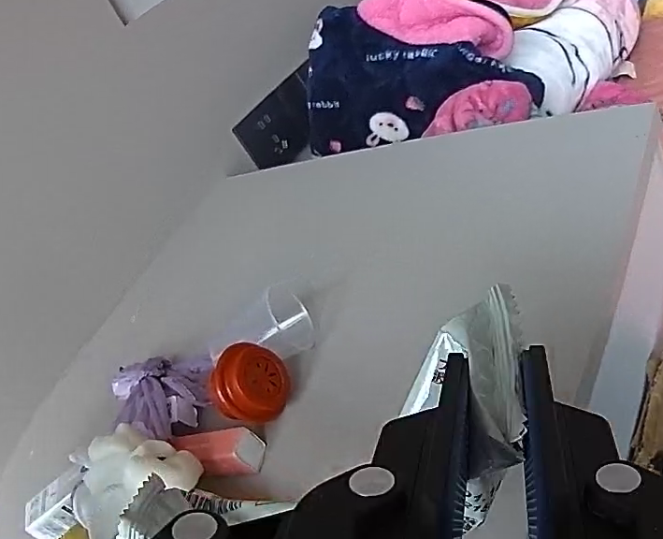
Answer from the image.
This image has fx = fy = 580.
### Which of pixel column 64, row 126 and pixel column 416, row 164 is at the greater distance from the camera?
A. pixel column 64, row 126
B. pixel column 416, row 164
A.

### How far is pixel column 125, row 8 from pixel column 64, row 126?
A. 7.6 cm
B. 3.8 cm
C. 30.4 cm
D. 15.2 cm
D.

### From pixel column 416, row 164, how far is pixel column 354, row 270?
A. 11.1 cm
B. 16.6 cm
A.

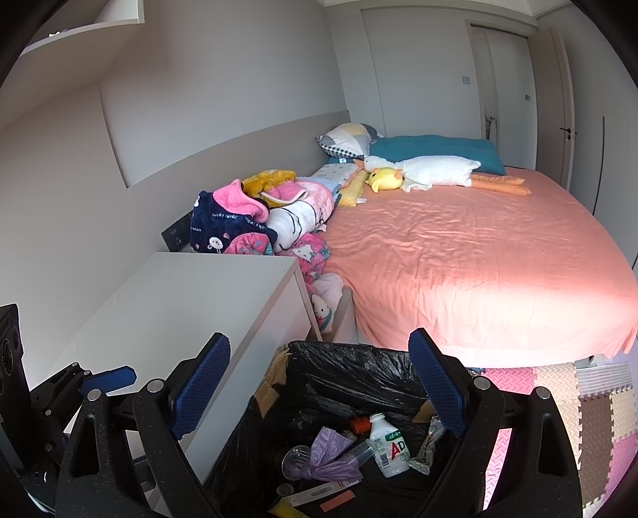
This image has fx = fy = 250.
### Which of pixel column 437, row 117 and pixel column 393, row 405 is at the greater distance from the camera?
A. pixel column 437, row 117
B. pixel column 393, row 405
A.

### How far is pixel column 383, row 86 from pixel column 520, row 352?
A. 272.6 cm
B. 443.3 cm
A.

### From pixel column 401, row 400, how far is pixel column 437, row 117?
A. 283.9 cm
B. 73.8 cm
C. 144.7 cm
A.

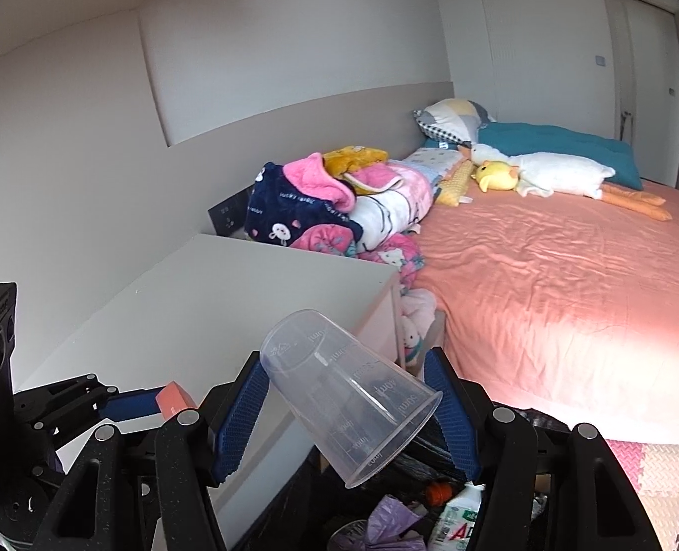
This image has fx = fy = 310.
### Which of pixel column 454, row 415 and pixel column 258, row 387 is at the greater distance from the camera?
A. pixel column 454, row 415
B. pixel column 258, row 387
B.

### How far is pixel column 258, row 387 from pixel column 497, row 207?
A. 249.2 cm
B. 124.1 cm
B.

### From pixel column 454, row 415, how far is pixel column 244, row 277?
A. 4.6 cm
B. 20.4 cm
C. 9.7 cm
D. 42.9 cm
D.

